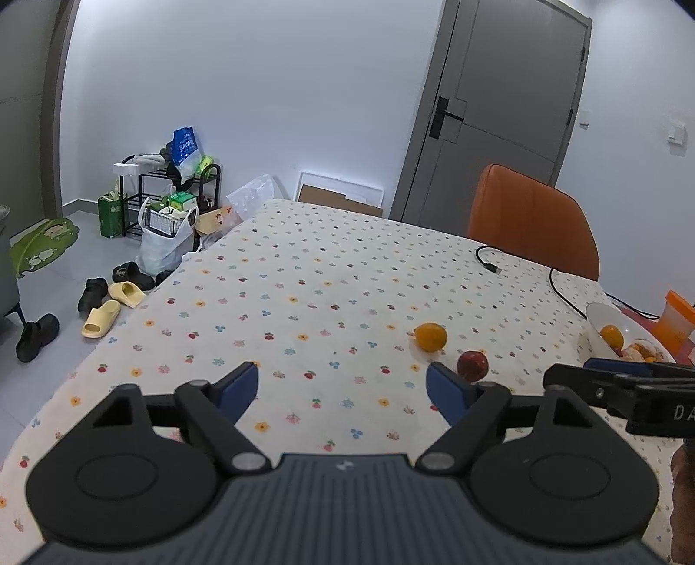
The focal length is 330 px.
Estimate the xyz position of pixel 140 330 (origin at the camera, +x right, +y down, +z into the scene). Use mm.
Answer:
(-151, 29, 203)

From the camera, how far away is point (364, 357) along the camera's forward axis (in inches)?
9.50

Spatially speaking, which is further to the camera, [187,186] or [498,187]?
[187,186]

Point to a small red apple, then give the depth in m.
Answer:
(472,365), 0.229 m

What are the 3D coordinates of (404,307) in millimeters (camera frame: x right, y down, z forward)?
(57, 17, 314)

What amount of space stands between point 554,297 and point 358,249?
322 millimetres

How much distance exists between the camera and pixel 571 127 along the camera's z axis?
1326mm

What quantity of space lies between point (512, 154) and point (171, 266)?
1909 mm

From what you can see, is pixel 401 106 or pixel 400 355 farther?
pixel 401 106

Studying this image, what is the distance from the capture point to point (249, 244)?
1.165 ft

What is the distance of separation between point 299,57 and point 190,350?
67.19 inches

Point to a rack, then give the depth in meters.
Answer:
(207, 176), 1.582 meters

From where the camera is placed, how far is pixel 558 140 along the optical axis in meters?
1.395

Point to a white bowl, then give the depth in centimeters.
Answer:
[602, 314], 35.2 centimeters

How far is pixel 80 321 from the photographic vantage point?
108.3 cm

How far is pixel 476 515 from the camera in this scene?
42 mm

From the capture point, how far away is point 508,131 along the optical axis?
1.429 metres

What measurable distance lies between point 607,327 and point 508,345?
17.0 cm

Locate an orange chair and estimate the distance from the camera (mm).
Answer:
(532, 217), 706 mm

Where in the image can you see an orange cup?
(678,320)

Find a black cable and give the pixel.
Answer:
(491, 267)

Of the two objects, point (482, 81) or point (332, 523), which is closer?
point (332, 523)

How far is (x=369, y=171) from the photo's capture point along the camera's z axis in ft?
5.405
